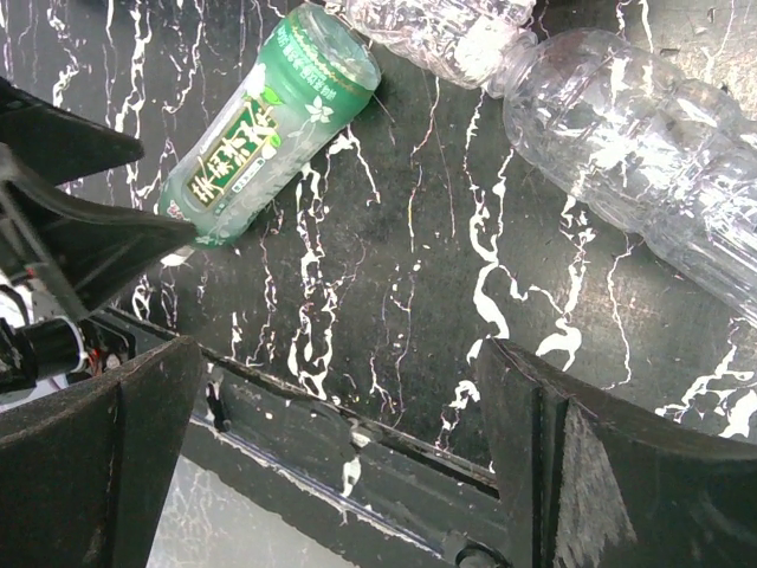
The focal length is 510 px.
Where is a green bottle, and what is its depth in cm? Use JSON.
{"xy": [306, 89], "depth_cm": 27.3}
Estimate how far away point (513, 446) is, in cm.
11.8
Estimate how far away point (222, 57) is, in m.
0.379
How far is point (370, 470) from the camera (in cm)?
38.7
